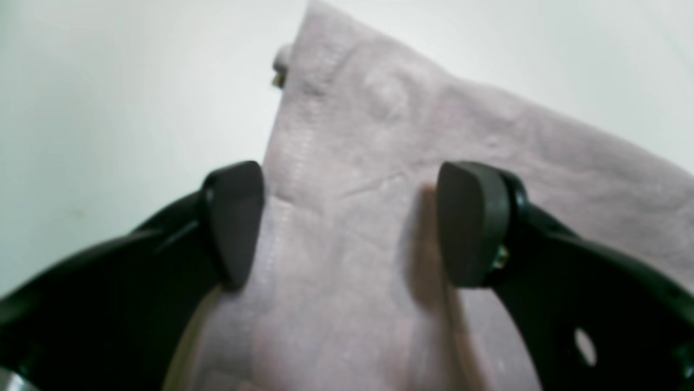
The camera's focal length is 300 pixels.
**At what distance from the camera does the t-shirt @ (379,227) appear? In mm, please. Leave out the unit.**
120

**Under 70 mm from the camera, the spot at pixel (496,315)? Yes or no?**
no

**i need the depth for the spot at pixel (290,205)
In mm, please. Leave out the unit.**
118

